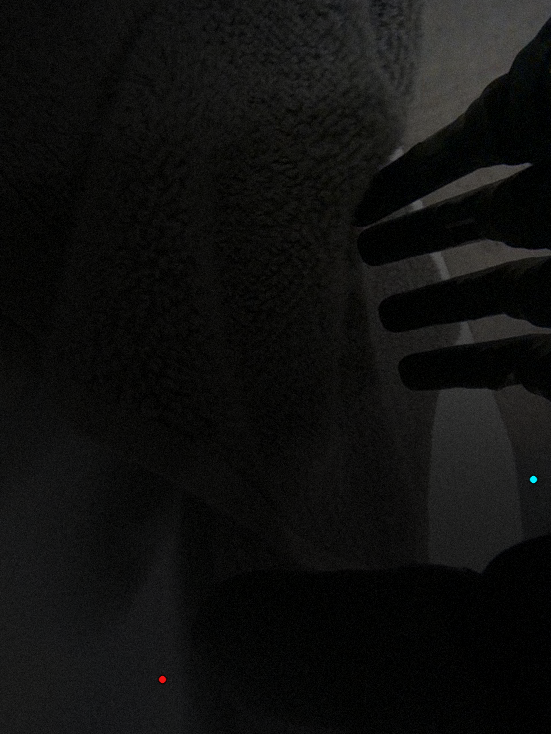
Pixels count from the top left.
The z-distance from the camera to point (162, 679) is 0.193 m.
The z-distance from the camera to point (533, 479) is 0.924 m.
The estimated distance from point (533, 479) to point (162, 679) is 0.943 m.
